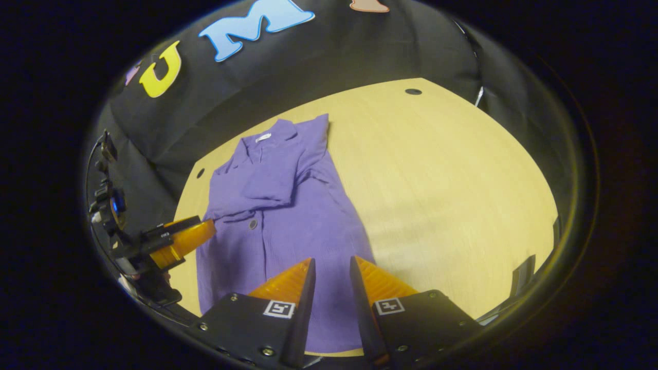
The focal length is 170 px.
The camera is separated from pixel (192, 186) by 20.6 inches.
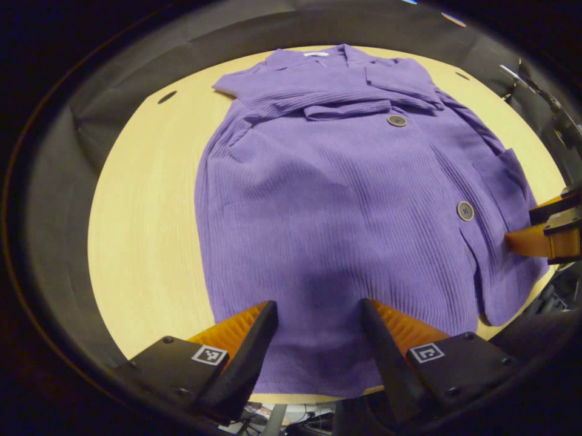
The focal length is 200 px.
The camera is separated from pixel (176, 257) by 6.8 inches.
